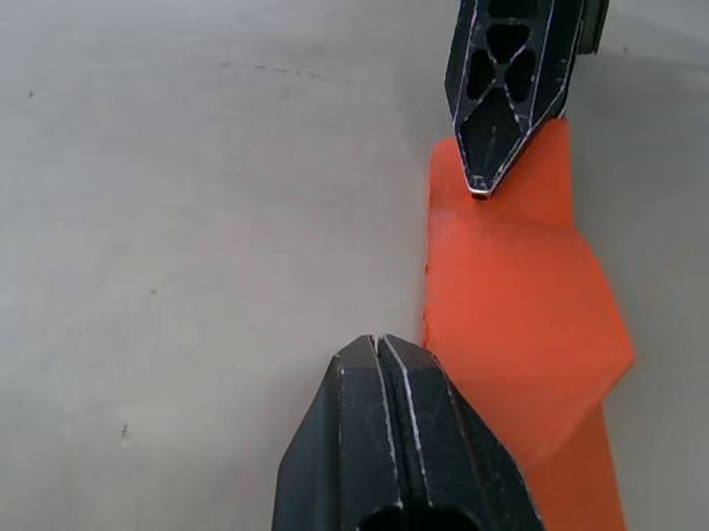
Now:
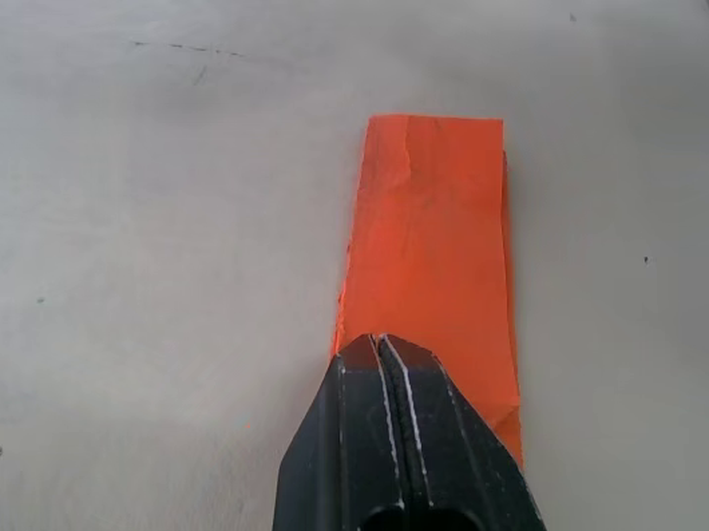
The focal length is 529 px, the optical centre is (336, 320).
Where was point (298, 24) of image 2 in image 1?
[370, 49]
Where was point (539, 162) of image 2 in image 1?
[605, 177]
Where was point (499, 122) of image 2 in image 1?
[565, 140]
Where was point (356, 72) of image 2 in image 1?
[427, 93]
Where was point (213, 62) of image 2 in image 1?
[294, 81]
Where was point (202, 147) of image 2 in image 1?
[291, 158]
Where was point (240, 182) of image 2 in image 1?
[328, 190]
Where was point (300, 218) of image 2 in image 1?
[386, 224]
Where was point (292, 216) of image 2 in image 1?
[378, 221]
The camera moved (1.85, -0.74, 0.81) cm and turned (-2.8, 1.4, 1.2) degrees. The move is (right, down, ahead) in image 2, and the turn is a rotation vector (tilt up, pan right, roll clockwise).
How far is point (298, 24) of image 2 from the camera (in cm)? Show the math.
In image 1: (370, 49)
Lens distortion: small
Corrected for the turn = (370, 49) rotated by (2.8, -1.4, -1.2) degrees = (352, 15)
Shift in x = 352 − 298 = 54 px
Pixels from centre = 352 − 336 = 16 px
Depth = (focal length × move right − pixels from centre × move ahead) ÷ shift = (529 × 1.85 − 16 × 0.81) ÷ 54 = (978.65 − 12.96) ÷ 54 = 965.69 ÷ 54 = 17.9 cm
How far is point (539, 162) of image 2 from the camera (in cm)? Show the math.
In image 1: (605, 177)
Lens distortion: small
Corrected for the turn = (605, 177) rotated by (2.8, -1.4, -1.2) degrees = (589, 145)
Shift in x = 589 − 539 = 50 px
Pixels from centre = 589 − 336 = 253 px
Depth = (focal length × move right − pixels from centre × move ahead) ÷ shift = (529 × 1.85 − 253 × 0.81) ÷ 50 = (978.65 − 204.93) ÷ 50 = 773.72 ÷ 50 = 15.5 cm
